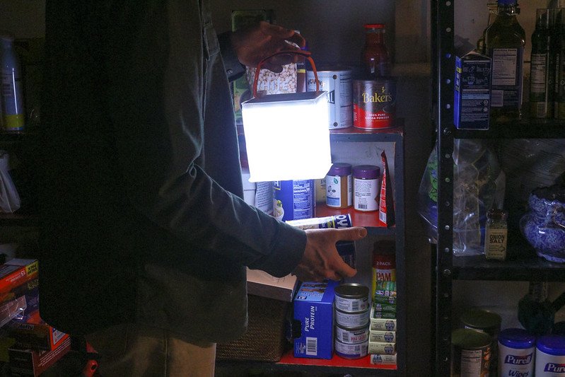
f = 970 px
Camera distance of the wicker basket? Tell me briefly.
2.35 metres.
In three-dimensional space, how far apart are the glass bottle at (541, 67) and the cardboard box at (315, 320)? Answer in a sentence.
That's roughly 0.80 metres.
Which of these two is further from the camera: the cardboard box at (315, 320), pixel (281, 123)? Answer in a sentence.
The cardboard box at (315, 320) is further away.
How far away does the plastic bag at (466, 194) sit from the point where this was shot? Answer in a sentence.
It's roughly 2.20 metres from the lens.
